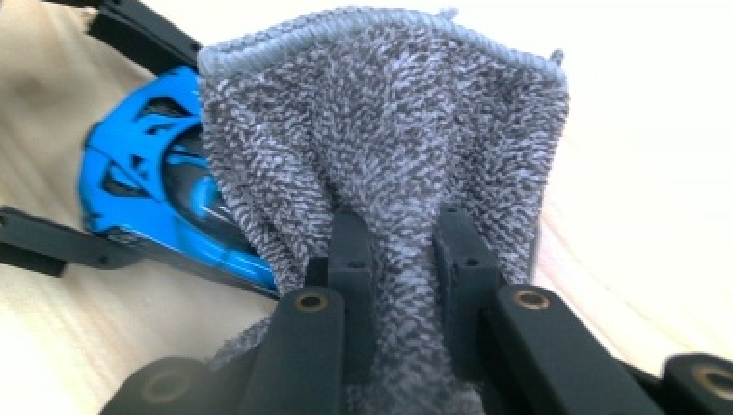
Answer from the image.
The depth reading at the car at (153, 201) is 130mm.
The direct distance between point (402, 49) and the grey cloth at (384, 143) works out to 22mm.
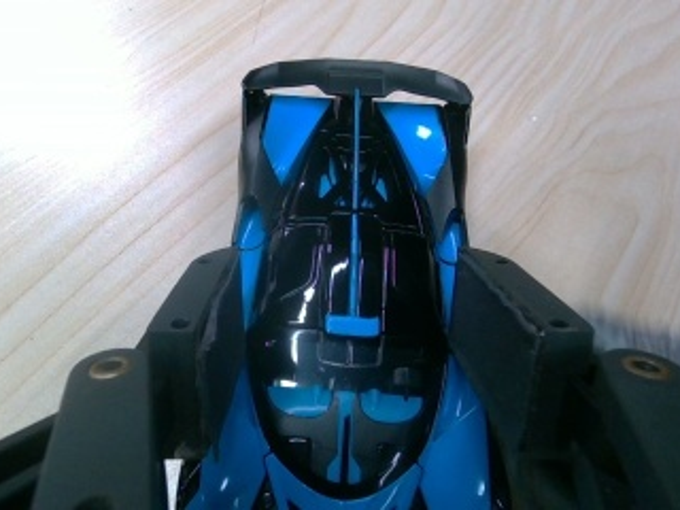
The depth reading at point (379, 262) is 92mm.
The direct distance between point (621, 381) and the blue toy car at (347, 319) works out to 43mm.
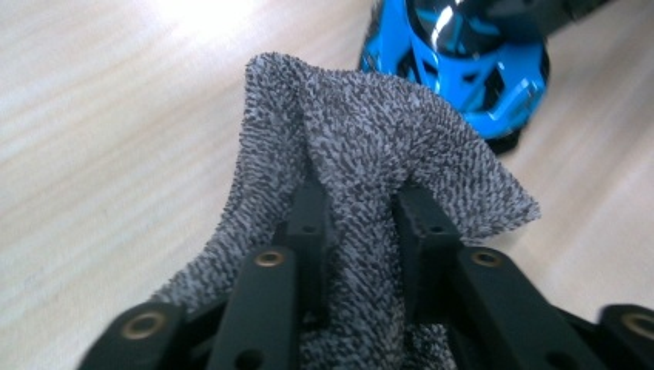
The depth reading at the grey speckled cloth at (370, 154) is 84mm.
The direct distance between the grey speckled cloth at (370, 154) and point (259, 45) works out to 94mm.
